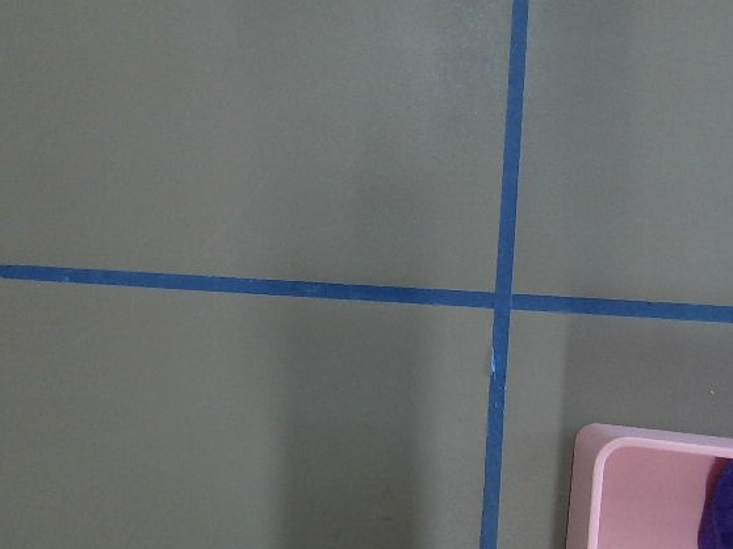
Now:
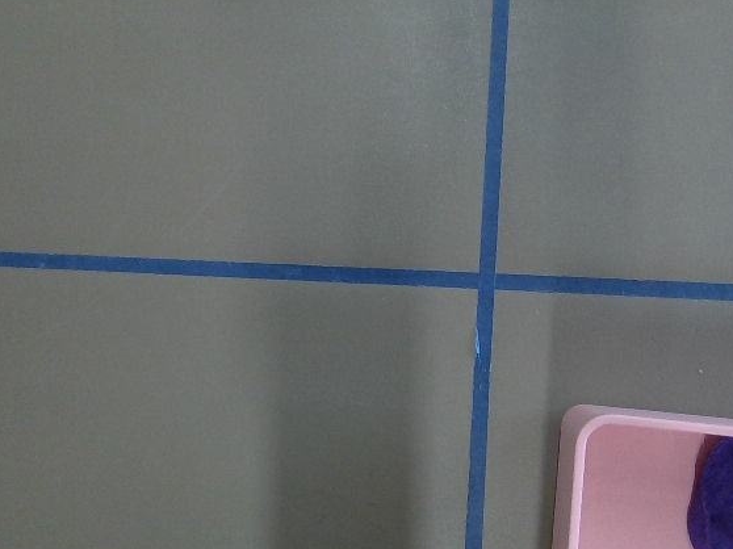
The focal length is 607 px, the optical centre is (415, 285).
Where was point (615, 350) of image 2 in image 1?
[628, 370]
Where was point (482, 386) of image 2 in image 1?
[497, 404]
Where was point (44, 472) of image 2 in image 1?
[63, 483]
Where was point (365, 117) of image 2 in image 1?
[385, 139]
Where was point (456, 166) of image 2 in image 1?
[474, 188]
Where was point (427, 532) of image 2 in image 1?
[441, 548]
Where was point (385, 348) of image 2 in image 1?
[402, 365]
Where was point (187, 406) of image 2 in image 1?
[206, 420]
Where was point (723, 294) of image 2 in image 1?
out of view
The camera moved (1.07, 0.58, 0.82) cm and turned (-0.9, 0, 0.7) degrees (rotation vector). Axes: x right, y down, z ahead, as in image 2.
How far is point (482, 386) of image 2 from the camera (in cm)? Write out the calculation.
Same point in image 1: (497, 404)
Lens distortion: small
With the camera's turn undone = (497, 404) rotated by (0.9, 0, -0.7) degrees = (498, 393)
Disparity in x = 498 − 482 = 16 px
Pixels from centre = 498 − 415 = 83 px
Depth = (focal length × move right − pixels from centre × move ahead) ÷ disparity = (607 × 1.07 − 83 × 0.82) ÷ 16 = (649.49 − 68.06) ÷ 16 = 581.43 ÷ 16 = 36.3 cm
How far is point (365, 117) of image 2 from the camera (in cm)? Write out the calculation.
Same point in image 1: (385, 139)
Lens distortion: small
With the camera's turn undone = (385, 139) rotated by (0.9, 0, -0.7) degrees = (383, 129)
Disparity in x = 383 − 365 = 18 px
Pixels from centre = 383 − 415 = -32 px
Depth = (focal length × move right − pixels from centre × move ahead) ÷ disparity = (607 × 1.07 − (-32) × 0.82) ÷ 18 = (649.49 − (-26.24)) ÷ 18 = 675.73 ÷ 18 = 37.5 cm
